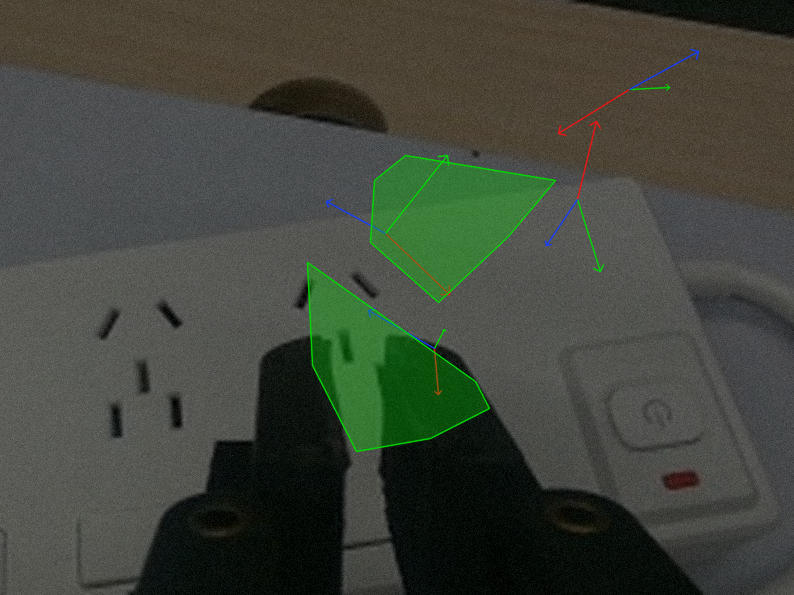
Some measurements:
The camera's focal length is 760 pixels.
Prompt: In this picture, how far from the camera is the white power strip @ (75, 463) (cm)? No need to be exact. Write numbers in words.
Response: Sixteen centimetres

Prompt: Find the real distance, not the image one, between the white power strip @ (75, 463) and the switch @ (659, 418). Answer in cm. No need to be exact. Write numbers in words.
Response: Twelve centimetres

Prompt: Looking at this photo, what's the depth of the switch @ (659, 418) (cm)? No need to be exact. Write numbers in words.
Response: Fifteen centimetres

